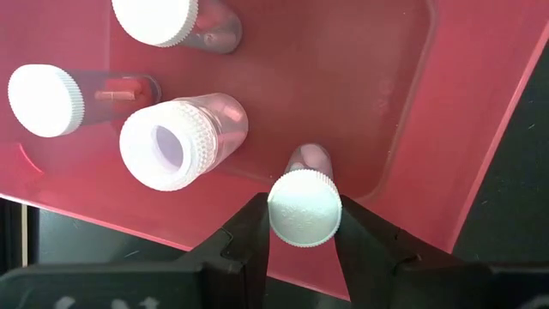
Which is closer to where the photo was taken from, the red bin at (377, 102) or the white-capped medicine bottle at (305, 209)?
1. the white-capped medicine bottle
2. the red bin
1
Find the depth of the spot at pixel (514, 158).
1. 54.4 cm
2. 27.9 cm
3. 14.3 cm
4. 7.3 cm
3
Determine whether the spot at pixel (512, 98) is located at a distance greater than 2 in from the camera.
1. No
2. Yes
2
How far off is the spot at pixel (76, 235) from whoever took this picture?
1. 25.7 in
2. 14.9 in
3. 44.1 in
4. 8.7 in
4
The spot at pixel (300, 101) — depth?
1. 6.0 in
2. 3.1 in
1
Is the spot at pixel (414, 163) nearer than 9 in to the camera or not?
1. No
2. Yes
2
